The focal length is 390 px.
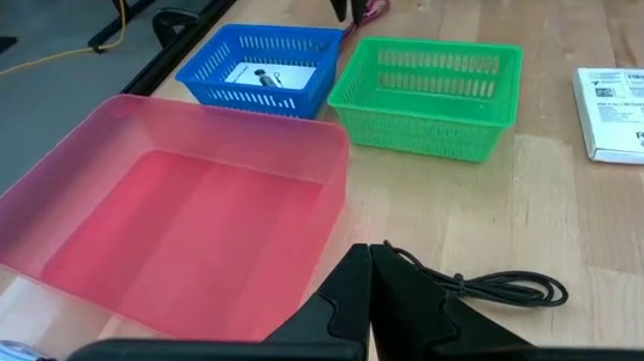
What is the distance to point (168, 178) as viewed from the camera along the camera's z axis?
39.2 cm

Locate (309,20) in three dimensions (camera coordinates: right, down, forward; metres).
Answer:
(-0.019, -0.231, 0.572)

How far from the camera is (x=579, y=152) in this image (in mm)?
340

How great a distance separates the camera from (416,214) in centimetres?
32.1

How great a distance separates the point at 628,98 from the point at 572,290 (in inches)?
8.09

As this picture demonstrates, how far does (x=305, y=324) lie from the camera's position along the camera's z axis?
0.061 meters

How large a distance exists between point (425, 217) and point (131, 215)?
269 mm

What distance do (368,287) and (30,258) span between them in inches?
14.45

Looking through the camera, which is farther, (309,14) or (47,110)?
(47,110)

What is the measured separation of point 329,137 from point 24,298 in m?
0.289

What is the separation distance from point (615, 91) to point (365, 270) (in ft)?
1.300

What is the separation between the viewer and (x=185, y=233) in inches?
13.46

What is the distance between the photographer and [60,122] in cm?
206.5

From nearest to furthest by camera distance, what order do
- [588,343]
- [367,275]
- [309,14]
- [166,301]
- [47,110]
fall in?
[367,275] → [588,343] → [166,301] → [309,14] → [47,110]

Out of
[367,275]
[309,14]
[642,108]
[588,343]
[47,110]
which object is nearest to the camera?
[367,275]

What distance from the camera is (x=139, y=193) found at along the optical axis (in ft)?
1.257

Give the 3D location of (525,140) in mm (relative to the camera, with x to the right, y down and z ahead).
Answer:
(187, -36, 359)

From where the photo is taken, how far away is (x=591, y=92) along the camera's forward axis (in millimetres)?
367

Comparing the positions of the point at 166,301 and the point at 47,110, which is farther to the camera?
the point at 47,110

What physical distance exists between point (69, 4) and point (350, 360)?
409.6 cm

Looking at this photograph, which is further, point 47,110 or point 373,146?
point 47,110

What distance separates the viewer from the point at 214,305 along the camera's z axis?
29.2 cm

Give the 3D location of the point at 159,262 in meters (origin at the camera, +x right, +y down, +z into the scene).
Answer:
(-0.138, 0.069, 0.326)
